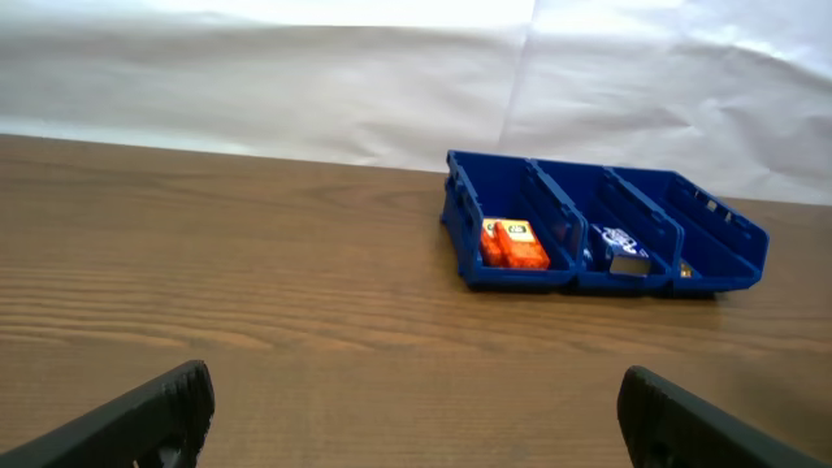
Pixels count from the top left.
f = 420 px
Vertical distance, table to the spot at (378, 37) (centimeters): 17.3
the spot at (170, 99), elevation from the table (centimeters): 6.7
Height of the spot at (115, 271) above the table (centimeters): 0.0
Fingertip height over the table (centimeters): 16.5
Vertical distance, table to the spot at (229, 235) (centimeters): 0.0
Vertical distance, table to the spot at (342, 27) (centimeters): 17.8
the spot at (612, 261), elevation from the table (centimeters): 5.3
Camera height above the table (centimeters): 24.6
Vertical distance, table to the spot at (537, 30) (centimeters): 20.7
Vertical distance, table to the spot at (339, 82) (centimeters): 11.4
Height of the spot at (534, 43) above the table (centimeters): 19.2
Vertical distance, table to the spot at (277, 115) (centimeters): 6.3
